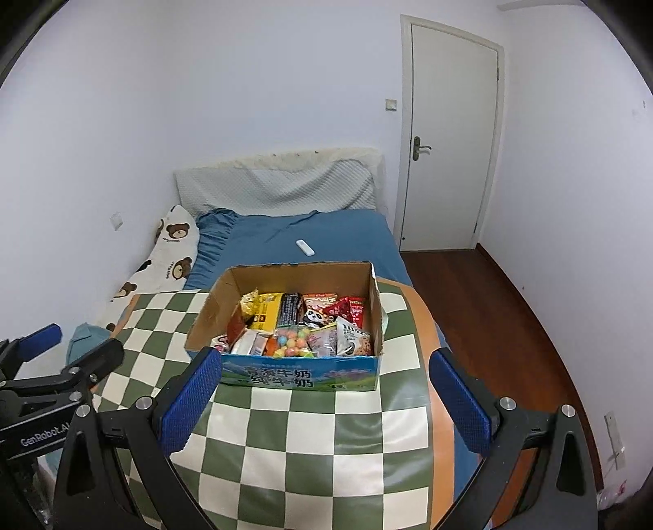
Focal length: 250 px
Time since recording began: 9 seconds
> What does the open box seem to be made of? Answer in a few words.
Cardboard
> From the viewpoint of this shot, is the spot at (352, 342) under 0.6 m away?
Yes.
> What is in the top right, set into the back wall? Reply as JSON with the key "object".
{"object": "door"}
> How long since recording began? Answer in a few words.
9 seconds
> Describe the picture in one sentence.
An open box of colourful packaged snacks sits on a green and white checkered surface in front of a blue-covered bed, with black gripper jaws in the foreground and a white door behind.
